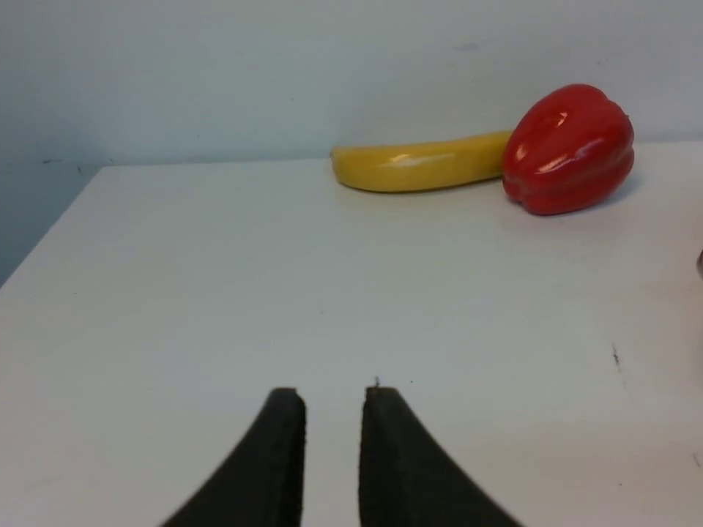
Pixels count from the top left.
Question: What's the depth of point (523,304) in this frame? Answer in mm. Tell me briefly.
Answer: Somewhere near 397 mm.

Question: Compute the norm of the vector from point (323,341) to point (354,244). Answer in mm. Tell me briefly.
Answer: Just about 104 mm.

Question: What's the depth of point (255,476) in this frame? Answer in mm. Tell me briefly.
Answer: Maybe 83 mm.

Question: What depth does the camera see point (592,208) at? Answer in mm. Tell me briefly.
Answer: It's roughly 480 mm from the lens.

